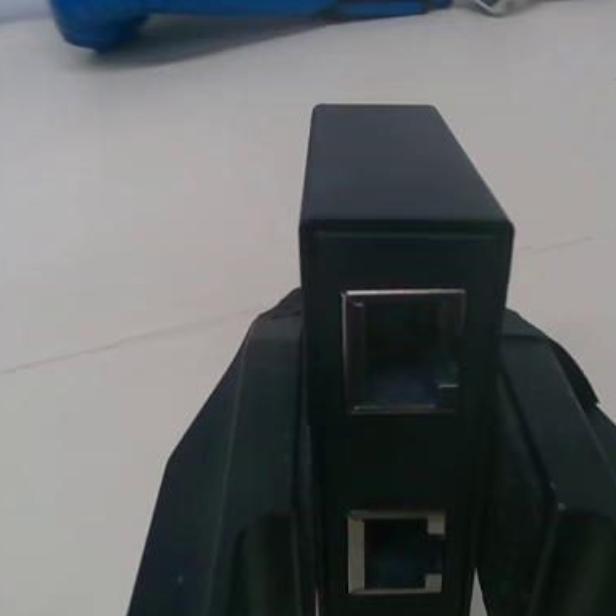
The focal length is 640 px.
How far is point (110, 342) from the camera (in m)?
0.192
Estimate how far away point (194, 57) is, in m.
0.395
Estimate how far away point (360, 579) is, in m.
0.075
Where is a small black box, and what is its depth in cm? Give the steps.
Position in the image: (407, 234)
Opposite edges: (305, 367), (497, 367)
Apparent size = 497 - 305 = 192 px
Actual size: about 2.0 cm
Depth = focal length * actual size / apparent size = 640 * 2.0 / 192 = 6.7 cm
